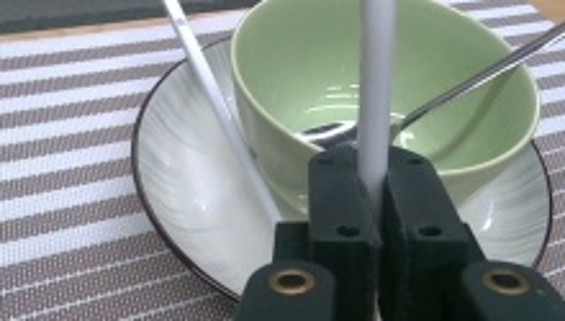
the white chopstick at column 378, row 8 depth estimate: 9.0 cm
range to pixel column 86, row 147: 26.7 cm
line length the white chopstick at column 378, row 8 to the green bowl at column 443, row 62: 17.8 cm
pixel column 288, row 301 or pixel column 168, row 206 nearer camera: Pixel column 288, row 301
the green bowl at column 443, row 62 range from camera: 25.6 cm
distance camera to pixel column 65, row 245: 22.9 cm
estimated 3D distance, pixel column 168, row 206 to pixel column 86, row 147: 6.9 cm
